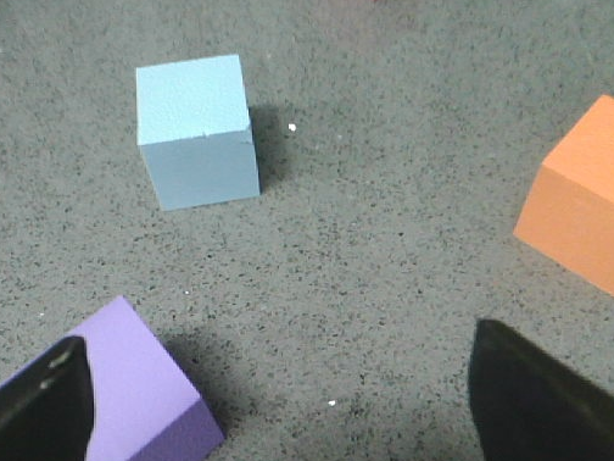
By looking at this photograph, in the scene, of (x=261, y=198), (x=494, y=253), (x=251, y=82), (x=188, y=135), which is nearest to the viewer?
(x=188, y=135)

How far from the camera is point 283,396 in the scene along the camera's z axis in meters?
0.292

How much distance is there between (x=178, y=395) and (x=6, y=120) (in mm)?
270

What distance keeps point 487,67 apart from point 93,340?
312 mm

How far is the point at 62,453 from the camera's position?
0.328ft

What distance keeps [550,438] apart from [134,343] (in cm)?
18.7

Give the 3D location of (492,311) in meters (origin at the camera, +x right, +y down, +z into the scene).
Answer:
(0.094, 0.041, 0.314)

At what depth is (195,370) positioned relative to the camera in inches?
11.83

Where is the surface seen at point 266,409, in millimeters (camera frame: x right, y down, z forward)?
(-20, 85, 289)

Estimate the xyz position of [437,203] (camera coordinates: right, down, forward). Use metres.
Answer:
(0.076, -0.016, 0.353)

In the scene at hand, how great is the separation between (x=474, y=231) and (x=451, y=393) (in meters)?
0.094

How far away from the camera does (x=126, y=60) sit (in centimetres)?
43.2

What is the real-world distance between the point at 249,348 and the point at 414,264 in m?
0.100

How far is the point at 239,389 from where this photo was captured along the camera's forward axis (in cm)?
29.5

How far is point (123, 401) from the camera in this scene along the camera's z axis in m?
0.231

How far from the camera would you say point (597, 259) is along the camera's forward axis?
0.305 m

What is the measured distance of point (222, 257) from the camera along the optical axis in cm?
33.7

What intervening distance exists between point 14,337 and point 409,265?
0.214 meters

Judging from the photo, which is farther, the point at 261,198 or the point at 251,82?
the point at 251,82

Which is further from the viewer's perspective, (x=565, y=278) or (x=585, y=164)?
(x=565, y=278)

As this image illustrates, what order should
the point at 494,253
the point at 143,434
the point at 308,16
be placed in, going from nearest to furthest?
the point at 143,434 < the point at 494,253 < the point at 308,16

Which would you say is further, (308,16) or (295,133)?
(308,16)

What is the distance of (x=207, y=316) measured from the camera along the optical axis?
1.041 ft
